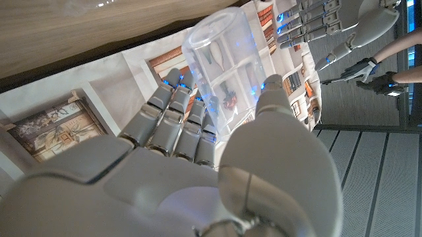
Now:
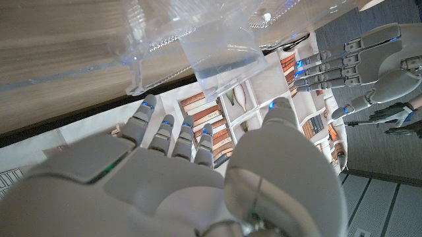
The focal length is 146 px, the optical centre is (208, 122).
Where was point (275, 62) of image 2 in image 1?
[252, 13]
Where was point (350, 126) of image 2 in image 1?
[324, 84]
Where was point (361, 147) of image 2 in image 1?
[332, 103]
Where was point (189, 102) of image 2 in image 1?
[160, 61]
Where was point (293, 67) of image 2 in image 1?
[271, 20]
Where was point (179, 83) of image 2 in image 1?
[145, 39]
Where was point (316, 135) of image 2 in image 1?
[294, 93]
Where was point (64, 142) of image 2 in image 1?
[3, 115]
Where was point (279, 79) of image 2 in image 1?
[256, 34]
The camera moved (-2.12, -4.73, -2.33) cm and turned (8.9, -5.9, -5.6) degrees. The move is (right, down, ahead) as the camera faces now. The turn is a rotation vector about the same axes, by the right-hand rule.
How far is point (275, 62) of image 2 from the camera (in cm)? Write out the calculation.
Same point in image 1: (252, 13)
Lens distortion: small, but non-square pixels can throw off triangulation
Depth by eye ≈ 69.3 cm
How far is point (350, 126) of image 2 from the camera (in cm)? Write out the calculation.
Same point in image 1: (324, 84)
Lens distortion: small
With the camera's turn undone = (324, 84) rotated by (-8.9, 5.9, 5.6) degrees = (350, 118)
Shift in y = 118 - 126 = -8 px, too small to triangulate
Depth by eye ≈ 166.9 cm
